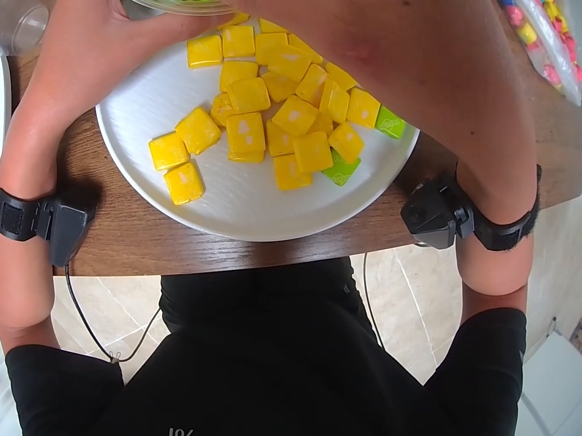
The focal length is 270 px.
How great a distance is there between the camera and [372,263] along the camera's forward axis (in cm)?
106.7

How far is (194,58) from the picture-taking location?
0.461ft

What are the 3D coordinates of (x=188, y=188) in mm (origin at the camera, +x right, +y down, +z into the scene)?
(-66, -19, 160)

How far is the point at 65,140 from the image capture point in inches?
6.02

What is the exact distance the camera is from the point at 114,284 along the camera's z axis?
981 mm

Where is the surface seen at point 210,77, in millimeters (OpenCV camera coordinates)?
(-50, -93, 150)

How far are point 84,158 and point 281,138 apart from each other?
0.159m

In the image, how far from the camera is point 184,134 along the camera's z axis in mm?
146

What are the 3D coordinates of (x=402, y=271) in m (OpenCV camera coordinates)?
(0.506, 0.239, 1.094)

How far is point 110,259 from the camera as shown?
187 mm

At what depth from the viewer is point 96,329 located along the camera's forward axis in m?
0.993

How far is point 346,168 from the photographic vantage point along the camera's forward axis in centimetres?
17.0

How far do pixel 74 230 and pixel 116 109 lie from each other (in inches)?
3.73

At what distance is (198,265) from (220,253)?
0.021 meters

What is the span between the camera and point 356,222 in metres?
0.204
